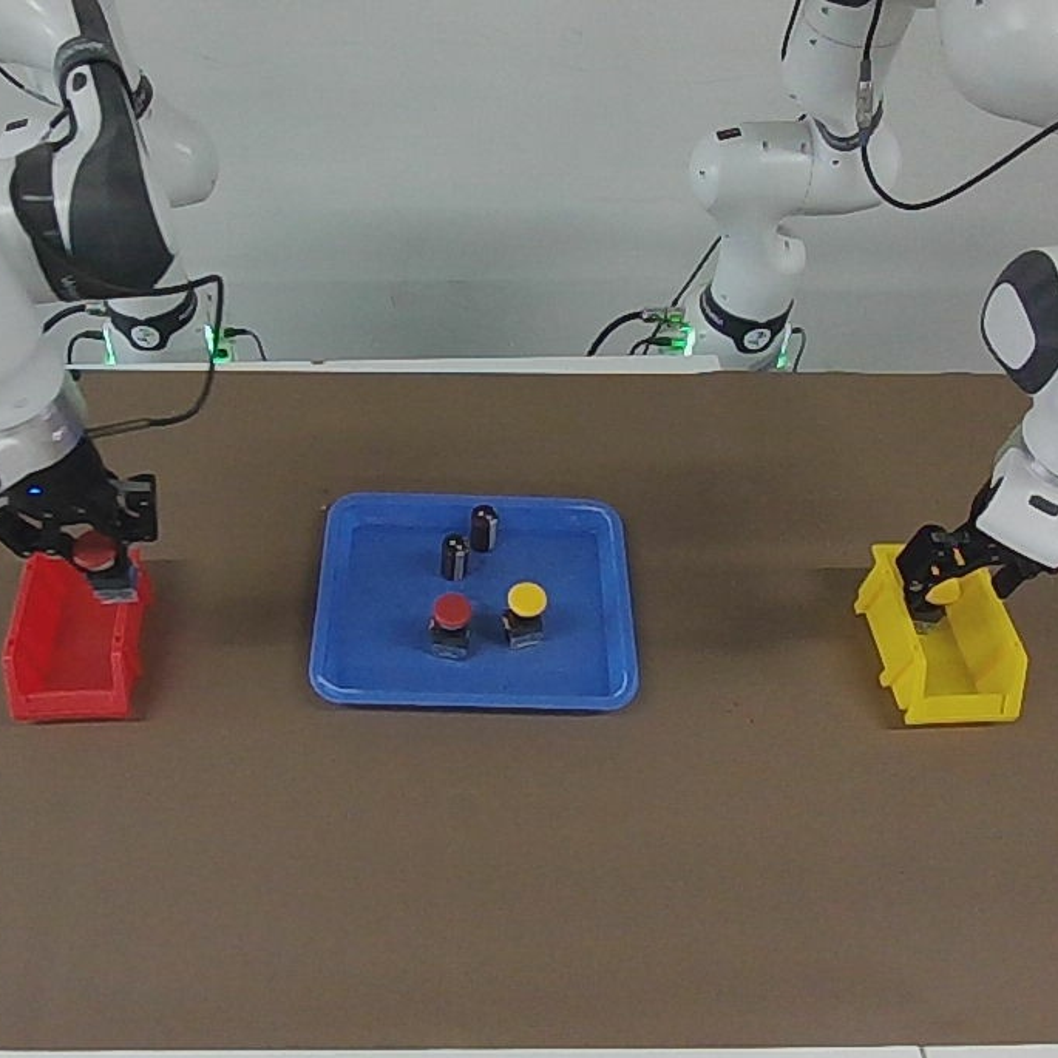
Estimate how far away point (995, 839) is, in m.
0.894
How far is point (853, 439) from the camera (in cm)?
118.5
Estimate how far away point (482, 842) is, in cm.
88.7
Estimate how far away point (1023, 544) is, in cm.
69.4
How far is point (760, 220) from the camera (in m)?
1.159
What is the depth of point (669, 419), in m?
1.207
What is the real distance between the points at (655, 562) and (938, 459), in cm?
40.4
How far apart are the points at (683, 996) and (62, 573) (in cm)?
73.5
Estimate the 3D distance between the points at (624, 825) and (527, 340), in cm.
133.9
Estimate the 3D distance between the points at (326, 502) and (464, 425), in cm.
20.7
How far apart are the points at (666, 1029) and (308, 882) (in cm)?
33.3
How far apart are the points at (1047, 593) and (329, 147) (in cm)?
129.8
